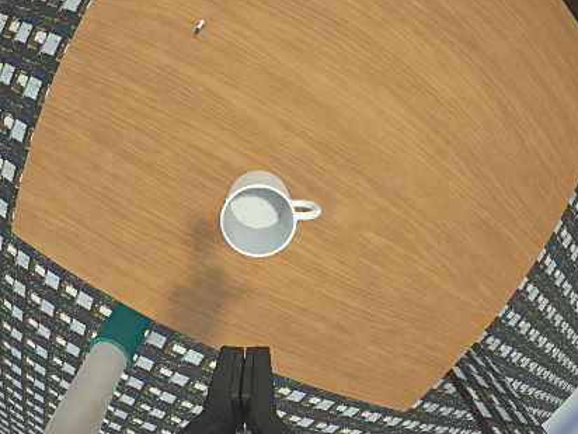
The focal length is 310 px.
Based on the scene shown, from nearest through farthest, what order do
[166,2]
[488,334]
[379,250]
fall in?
1. [166,2]
2. [379,250]
3. [488,334]

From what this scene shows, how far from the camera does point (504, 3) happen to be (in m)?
0.372

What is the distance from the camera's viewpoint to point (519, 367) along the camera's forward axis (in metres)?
1.775

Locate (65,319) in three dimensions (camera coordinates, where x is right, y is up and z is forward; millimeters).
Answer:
(-1193, -546, 1289)

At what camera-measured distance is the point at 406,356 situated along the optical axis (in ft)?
1.880

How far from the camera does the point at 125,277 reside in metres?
0.463

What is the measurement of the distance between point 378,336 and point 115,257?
1.619 feet

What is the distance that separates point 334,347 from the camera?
54.4cm

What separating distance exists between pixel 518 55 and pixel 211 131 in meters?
0.556

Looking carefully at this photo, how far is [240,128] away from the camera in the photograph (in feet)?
1.352

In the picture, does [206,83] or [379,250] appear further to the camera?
[379,250]

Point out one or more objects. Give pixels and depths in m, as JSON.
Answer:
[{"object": "mug", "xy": [261, 214], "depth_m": 0.448}]

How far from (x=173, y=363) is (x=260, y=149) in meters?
1.426

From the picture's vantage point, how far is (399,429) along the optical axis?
5.897 ft

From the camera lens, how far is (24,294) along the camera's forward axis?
1.224 m

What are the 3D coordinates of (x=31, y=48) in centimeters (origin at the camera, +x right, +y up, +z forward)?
(-111.1, 76.0, 88.0)

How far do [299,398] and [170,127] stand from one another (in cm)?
166.2

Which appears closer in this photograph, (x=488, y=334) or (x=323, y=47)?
(x=323, y=47)
